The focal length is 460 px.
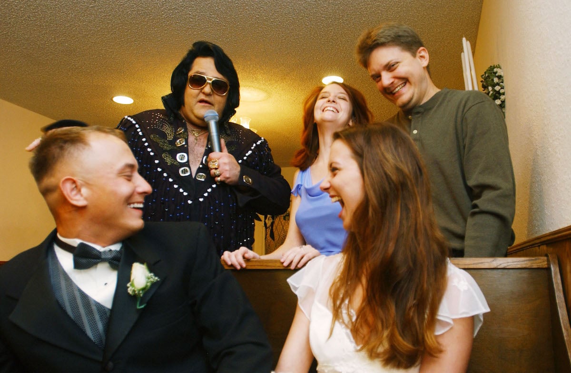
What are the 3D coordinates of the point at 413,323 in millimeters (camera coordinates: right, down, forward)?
(331, 353, 1188)

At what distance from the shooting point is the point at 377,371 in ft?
3.93

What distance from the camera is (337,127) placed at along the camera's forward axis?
2.20 metres

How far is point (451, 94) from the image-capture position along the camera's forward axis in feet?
6.39

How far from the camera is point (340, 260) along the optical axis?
1.45 meters

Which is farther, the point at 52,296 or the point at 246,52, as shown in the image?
the point at 246,52

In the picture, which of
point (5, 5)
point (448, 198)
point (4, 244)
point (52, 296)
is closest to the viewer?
point (52, 296)

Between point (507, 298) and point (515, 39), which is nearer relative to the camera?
point (507, 298)

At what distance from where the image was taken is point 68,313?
1209 millimetres

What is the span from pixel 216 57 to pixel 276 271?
1.07 metres

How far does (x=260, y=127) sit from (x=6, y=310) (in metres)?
5.22

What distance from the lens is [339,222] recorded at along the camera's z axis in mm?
1957

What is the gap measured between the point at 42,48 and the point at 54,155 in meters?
3.25

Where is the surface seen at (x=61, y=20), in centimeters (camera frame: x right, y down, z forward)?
(-175, -130, 360)

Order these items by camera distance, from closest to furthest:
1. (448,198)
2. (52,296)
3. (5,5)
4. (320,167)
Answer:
(52,296), (448,198), (320,167), (5,5)

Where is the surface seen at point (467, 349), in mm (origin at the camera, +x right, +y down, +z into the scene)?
(458, 412, 1162)

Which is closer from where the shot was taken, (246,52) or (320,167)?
(320,167)

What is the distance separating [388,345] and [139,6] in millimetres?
3140

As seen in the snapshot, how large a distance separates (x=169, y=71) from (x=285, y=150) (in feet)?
10.9

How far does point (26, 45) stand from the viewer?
398 cm

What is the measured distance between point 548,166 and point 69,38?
3.71 m

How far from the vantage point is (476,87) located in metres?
2.49

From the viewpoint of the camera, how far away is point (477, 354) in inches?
55.0
